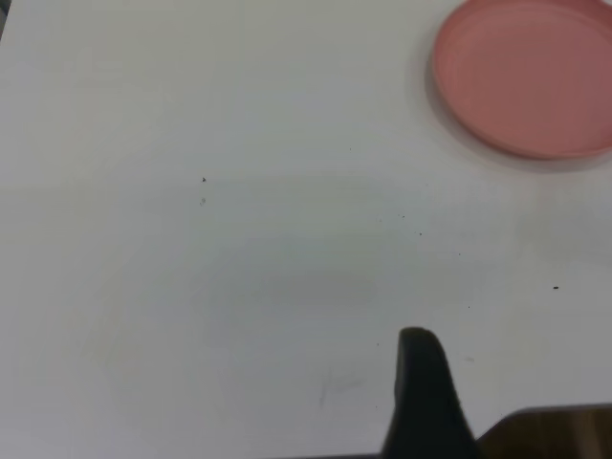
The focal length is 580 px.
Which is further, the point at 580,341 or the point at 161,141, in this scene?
the point at 161,141

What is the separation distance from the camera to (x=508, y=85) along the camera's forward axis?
524 mm

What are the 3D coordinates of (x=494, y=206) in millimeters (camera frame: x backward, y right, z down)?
(-473, 146, -24)

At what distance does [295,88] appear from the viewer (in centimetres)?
53.7

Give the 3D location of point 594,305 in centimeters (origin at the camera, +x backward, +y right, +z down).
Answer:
(-43.1, 20.5, 5.0)

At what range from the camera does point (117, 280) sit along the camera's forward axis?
17.95 inches

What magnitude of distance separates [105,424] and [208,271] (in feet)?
0.424

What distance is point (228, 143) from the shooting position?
51.2 centimetres

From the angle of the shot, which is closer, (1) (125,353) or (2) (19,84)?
(1) (125,353)

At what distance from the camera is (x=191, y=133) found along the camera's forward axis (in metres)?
0.518

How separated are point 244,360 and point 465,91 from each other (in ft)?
0.992

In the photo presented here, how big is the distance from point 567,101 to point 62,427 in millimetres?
478

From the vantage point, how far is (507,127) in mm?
504

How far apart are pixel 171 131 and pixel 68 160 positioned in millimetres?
91

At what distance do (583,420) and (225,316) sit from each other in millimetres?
258

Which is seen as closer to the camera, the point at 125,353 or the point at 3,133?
the point at 125,353

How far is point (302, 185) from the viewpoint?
0.489 metres

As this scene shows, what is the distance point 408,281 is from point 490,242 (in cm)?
7.3

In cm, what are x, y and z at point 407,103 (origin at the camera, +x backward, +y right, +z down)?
(-52.4, 8.5, -11.9)

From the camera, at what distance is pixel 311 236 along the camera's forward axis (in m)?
0.467

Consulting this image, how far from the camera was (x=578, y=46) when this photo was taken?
546 mm
